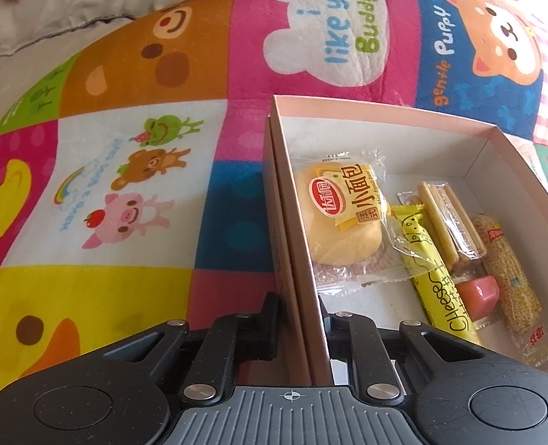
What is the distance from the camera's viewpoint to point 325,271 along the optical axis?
0.557 feet

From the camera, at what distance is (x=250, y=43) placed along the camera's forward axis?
27.2 centimetres

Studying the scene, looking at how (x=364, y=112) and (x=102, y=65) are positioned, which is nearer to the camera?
(x=364, y=112)

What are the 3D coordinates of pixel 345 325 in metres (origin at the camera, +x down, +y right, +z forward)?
(0.033, 0.022, 0.093)

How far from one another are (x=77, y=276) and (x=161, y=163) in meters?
0.117

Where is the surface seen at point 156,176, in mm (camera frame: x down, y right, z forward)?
(-37, -95, 236)

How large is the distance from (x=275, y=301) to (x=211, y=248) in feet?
0.264

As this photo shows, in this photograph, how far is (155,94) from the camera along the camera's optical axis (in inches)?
11.11

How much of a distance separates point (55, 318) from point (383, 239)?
0.697ft

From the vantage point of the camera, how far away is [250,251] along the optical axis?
19.0 cm

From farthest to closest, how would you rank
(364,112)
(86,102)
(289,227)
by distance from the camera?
(86,102)
(364,112)
(289,227)

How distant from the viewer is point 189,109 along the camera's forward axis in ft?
0.955

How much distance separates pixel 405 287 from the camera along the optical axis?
178 millimetres

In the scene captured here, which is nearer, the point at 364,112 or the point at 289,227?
the point at 289,227

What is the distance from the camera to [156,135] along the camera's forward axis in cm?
28.5

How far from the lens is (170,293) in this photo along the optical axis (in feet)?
0.557

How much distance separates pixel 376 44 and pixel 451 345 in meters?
0.301

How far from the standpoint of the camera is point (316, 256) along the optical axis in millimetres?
169

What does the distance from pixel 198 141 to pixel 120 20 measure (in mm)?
776

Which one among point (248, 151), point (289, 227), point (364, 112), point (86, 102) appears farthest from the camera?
point (86, 102)

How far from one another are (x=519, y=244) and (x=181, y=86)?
1.103 ft

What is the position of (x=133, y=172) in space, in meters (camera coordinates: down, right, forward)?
(-0.043, -0.121, 0.246)

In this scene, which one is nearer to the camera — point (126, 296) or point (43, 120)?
point (126, 296)
